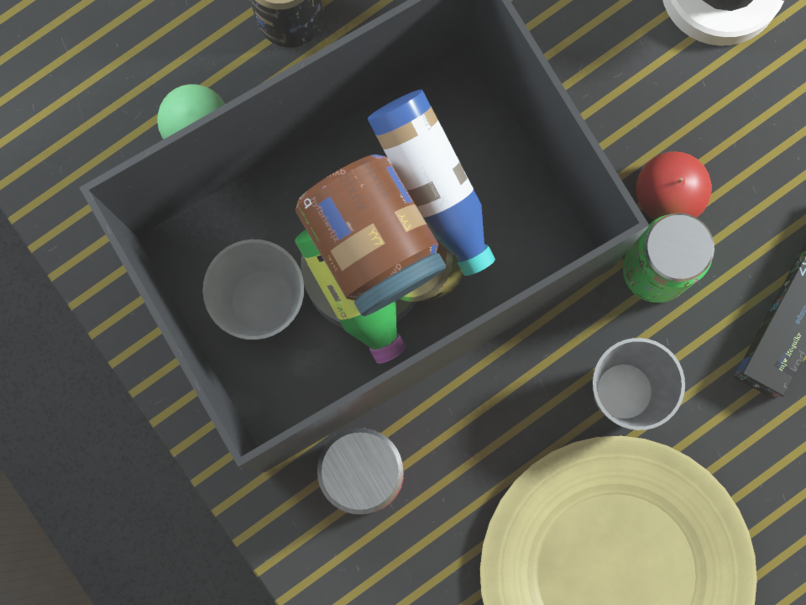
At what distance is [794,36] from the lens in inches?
57.34

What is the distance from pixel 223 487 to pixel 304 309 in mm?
182

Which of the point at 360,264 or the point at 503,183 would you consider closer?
the point at 360,264

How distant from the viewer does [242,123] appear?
50.32 inches

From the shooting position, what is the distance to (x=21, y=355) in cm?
206.3

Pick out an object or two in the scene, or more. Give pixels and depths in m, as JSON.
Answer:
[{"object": "jar", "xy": [370, 234], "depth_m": 1.197}]

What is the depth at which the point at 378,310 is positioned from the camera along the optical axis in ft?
4.279

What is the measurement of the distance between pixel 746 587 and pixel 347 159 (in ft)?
1.785

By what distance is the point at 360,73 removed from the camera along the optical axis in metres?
1.336

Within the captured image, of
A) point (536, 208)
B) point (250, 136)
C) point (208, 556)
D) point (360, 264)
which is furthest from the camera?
point (208, 556)

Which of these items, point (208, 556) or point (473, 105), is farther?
point (208, 556)

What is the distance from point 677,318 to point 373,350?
30.1cm

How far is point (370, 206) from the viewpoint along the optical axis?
1.200m

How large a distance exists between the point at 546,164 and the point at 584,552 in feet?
1.196

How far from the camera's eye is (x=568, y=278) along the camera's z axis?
1.259m

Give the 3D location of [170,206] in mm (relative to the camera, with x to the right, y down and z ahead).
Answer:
(-215, -89, 1397)

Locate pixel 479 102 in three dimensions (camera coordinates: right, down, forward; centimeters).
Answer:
(7.4, -19.1, 144.7)

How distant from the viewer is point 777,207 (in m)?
1.435
